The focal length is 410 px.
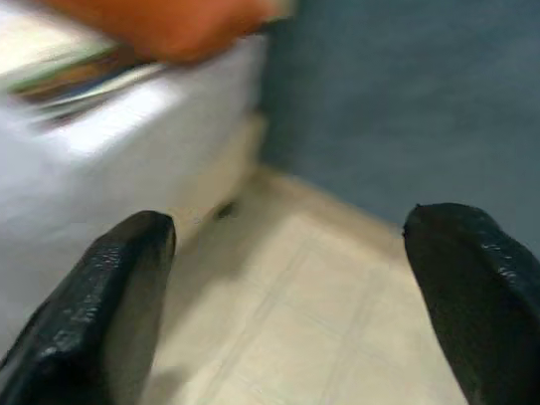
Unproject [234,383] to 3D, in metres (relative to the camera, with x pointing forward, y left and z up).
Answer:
(0.789, 0.070, -0.354)

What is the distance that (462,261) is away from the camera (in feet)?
0.246

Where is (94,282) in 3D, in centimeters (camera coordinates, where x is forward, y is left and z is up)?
(6.4, 2.8, -1.3)

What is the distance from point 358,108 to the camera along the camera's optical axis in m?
0.878

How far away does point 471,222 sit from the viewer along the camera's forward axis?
0.258 ft

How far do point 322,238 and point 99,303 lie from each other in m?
1.001

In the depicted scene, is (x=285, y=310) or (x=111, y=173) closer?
(x=111, y=173)

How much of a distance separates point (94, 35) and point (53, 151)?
0.277 meters

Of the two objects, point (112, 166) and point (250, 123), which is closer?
point (112, 166)

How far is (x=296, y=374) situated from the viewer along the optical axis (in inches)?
32.23

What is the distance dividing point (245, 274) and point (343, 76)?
49.5 centimetres

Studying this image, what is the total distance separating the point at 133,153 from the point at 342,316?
60.5 centimetres

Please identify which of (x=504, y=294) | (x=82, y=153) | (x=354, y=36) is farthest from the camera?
(x=354, y=36)

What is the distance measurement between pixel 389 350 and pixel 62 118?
776mm

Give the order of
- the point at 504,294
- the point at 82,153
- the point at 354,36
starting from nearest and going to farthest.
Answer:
the point at 504,294 < the point at 82,153 < the point at 354,36

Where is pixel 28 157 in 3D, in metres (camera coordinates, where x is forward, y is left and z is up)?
(0.455, 0.280, 0.052)

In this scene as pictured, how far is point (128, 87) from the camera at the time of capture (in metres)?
0.568

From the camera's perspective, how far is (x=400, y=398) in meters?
0.821

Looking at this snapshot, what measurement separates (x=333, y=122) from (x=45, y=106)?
0.604 meters

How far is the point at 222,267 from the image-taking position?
939mm

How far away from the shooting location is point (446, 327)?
0.083 metres

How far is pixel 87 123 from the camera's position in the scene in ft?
1.673

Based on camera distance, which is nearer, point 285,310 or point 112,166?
point 112,166
